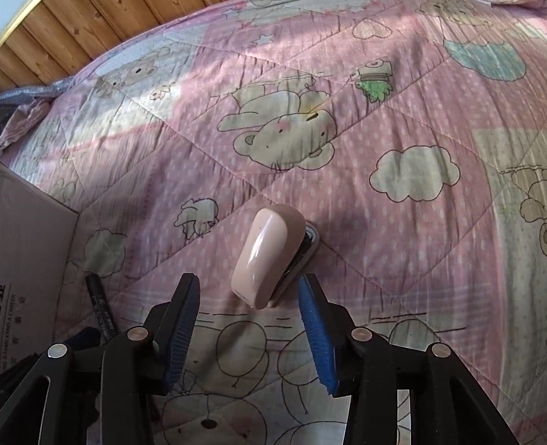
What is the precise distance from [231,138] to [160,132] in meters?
0.09

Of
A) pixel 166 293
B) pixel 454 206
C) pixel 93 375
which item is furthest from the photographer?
pixel 166 293

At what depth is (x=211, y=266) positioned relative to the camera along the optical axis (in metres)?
0.19

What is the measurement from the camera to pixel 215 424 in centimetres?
14.0

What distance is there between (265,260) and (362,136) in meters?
0.12

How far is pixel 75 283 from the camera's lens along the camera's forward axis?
0.22 metres

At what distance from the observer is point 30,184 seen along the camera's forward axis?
0.620 feet

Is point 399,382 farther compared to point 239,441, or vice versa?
point 239,441

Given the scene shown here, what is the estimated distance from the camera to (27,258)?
0.597 ft

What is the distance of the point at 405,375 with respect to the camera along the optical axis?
7.0 centimetres

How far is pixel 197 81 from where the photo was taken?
27.6 centimetres

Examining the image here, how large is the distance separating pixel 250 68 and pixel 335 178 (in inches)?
6.49

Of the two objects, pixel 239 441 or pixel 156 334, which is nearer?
pixel 156 334

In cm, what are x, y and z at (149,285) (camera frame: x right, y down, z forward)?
(-9.3, 4.9, 19.3)

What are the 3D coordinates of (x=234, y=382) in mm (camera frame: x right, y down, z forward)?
(-22, 99, 151)

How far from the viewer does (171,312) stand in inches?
3.50

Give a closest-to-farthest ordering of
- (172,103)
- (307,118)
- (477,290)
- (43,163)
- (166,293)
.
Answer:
(477,290), (166,293), (307,118), (172,103), (43,163)

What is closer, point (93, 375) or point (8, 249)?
point (93, 375)

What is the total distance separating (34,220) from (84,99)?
305 mm

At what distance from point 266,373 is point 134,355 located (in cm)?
10.5

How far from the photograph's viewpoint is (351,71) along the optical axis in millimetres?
223

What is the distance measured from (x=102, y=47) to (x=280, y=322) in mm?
569

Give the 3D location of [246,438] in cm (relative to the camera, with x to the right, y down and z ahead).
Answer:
(-1.2, 13.4, 13.3)
